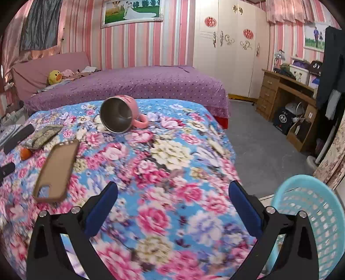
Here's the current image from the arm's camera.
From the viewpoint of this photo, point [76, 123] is 294 mm away.
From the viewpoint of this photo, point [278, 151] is 1056 mm away.
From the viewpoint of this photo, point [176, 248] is 101 mm away.
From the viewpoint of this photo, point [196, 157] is 208 mm away.
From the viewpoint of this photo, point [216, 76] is 2113 mm away.
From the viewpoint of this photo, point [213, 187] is 166 mm away.
